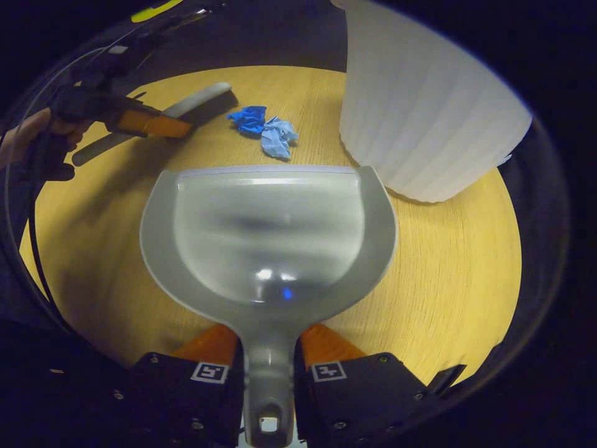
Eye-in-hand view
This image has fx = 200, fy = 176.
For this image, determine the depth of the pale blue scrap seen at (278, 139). approximately 19.4 cm
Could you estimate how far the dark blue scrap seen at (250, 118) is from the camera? approximately 19.9 cm
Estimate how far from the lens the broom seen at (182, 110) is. approximately 18.1 cm
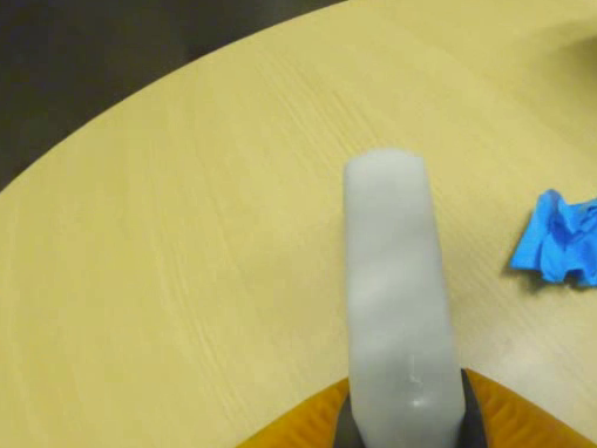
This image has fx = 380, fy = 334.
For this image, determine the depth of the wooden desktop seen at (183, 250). approximately 21.7 cm
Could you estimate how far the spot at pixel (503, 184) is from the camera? approximately 17.6 cm
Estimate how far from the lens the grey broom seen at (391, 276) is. approximately 12.5 cm
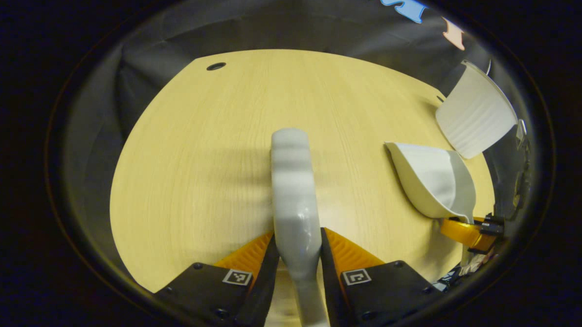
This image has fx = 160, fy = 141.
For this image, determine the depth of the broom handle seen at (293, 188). approximately 11.3 cm
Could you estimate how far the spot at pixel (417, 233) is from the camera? approximately 14.9 cm
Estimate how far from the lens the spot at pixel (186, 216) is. approximately 15.1 cm
